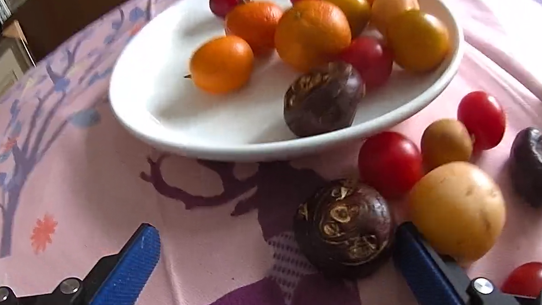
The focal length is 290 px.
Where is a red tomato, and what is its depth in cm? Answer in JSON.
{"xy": [483, 115], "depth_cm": 11.6}
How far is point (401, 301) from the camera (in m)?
0.096
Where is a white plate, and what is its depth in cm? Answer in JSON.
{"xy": [159, 105], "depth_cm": 18.3}
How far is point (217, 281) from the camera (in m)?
0.116
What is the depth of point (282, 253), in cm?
12.0
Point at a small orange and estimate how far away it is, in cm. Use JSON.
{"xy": [221, 65], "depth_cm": 16.6}
